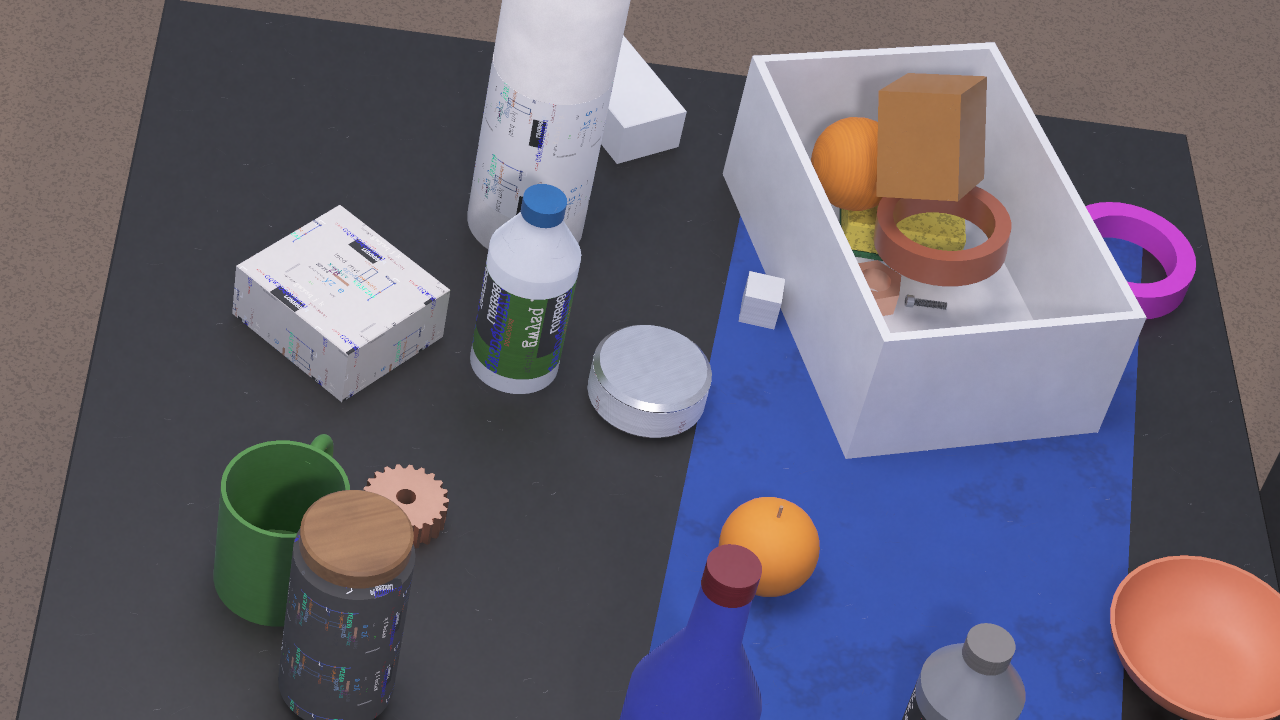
Depth reading at the box at (x=340, y=302)?
1.88 meters
which one is more distant point (x=491, y=10) or the block at (x=931, y=136)
Point (x=491, y=10)
how much behind point (x=527, y=585) is point (x=742, y=162)
0.28 meters
Between the box at (x=340, y=302) and point (x=1020, y=299), how far is it?
0.53 meters
Estimate how far point (x=1256, y=643) lies from the block at (x=931, y=136) in the physical scene.
0.42 meters
Quick sanity check: point (x=1020, y=299) more than 4 meters out from the camera?
No
I want to know how far point (x=1256, y=643) is from the camera.
1.85 meters
Judge whether the bowl at (x=1200, y=638) lies more than 3 meters away from the camera.
No
